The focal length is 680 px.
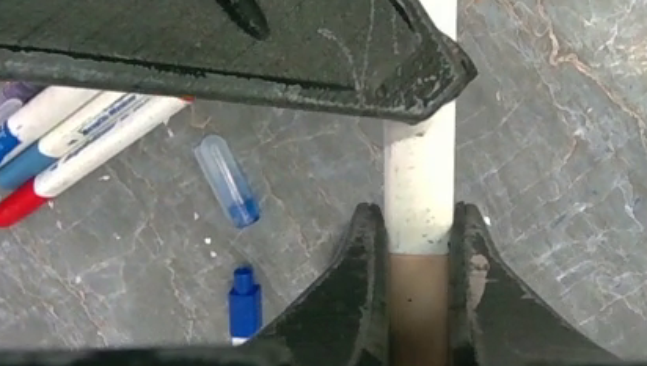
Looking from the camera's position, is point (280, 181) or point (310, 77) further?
point (280, 181)

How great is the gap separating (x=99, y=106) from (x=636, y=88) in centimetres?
23.2

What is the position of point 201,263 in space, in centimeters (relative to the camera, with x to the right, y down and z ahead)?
(-5.7, 3.8, 34.4)

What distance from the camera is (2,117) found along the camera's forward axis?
12.76 inches

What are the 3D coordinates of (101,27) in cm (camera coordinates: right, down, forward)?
(-2.8, -2.0, 9.1)

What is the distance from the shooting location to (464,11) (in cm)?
27.4

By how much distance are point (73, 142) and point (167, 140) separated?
4.0 cm

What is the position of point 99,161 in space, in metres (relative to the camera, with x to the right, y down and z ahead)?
(-0.099, -0.011, 0.326)

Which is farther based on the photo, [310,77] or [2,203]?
[2,203]

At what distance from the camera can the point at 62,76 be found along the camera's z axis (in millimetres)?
86

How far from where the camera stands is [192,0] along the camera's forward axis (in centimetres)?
9.5

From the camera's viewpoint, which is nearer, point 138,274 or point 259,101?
point 259,101

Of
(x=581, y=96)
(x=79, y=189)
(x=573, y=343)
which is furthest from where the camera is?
(x=79, y=189)

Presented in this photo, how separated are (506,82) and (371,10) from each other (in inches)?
7.40

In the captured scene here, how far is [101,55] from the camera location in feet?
0.301

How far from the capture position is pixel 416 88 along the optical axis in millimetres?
112

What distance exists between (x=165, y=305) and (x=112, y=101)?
10.8 centimetres

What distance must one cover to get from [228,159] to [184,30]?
0.715 feet

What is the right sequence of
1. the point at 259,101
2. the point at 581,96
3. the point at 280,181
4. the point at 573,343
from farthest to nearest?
the point at 280,181 > the point at 581,96 > the point at 259,101 > the point at 573,343

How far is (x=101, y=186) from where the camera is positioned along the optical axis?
1.114 feet

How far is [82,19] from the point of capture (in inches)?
3.55

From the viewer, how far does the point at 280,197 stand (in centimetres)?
32.2
